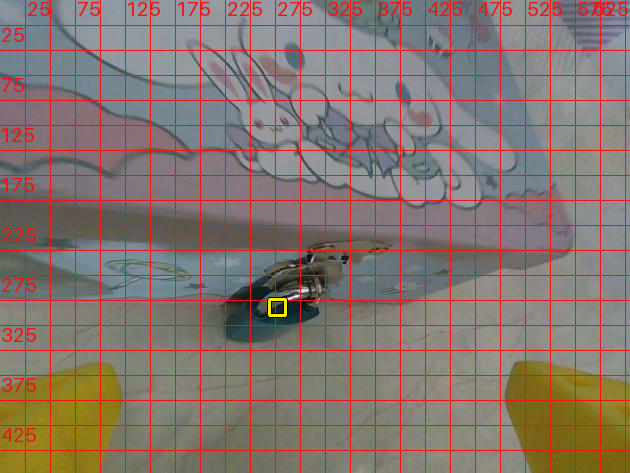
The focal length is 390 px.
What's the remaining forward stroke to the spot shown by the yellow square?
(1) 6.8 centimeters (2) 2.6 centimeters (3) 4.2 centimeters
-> (2) 2.6 centimeters
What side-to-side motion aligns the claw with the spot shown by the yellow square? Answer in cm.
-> Left: 1.0 centimeters.
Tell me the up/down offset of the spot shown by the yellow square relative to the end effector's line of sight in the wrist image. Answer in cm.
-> Up: 0.3 centimeters.
